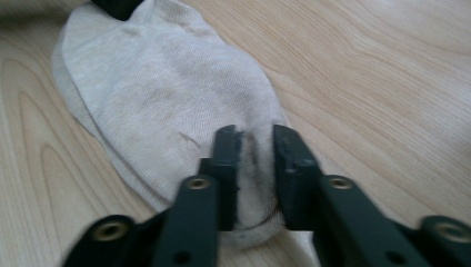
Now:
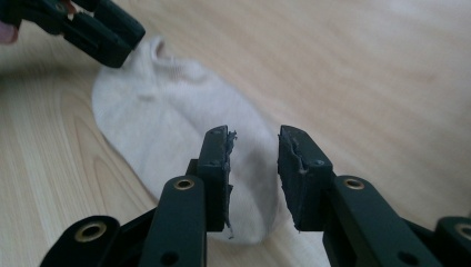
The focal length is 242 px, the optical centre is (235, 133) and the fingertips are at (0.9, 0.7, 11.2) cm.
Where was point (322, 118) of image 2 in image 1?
[341, 99]
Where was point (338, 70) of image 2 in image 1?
[358, 43]
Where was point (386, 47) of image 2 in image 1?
[414, 17]
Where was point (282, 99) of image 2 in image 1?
[290, 75]
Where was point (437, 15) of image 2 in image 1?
out of view
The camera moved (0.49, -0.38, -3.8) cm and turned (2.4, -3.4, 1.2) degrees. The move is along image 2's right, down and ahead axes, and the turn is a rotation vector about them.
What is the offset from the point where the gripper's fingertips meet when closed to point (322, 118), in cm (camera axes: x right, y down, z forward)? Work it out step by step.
Match in image 1: (341, 99)
Lens distortion: small
Corrected for the turn = (341, 99) rotated by (-2.4, 3.4, -1.2) degrees = (357, 106)
Shift in x = 357 - 322 = 35 px
Pixels from centre = 357 - 235 = 122 px
Depth = (focal length * move right - pixels from centre * move ahead) / shift = (242 * 0.49 - 122 * (-3.8)) / 35 = (118.58 - (-463.6)) / 35 = 582.18 / 35 = 16.6 cm
Right of the camera = (x - centre x) * depth / focal length = (322 - 235) * 16.6 / 242 = 6.0 cm
Down from the camera = (y - centre y) * depth / focal length = (118 - 133) * 16.6 / 242 = -1.0 cm
Offset = (right, down, depth) - fingertips = (6.0, -1.0, 16.6) - (0.9, 0.7, 11.2) = (5.1, -1.7, 5.4) cm
Between the fingers? no
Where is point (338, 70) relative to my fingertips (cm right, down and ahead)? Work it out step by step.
Match in image 1: (358, 43)
Lens distortion: small
Corrected for the turn = (358, 43) rotated by (-2.4, 3.4, -1.2) degrees = (373, 49)
Shift in x = 373 - 338 = 35 px
Pixels from centre = 373 - 235 = 138 px
Depth = (focal length * move right - pixels from centre * move ahead) / shift = (242 * 0.49 - 138 * (-3.8)) / 35 = (118.58 - (-524.4)) / 35 = 642.98 / 35 = 18.4 cm
Right of the camera = (x - centre x) * depth / focal length = (338 - 235) * 18.4 / 242 = 7.8 cm
Down from the camera = (y - centre y) * depth / focal length = (70 - 133) * 18.4 / 242 = -4.8 cm
Offset = (right, down, depth) - fingertips = (7.8, -4.8, 18.4) - (0.9, 0.7, 11.2) = (6.9, -5.5, 7.2) cm
Between the fingers? no
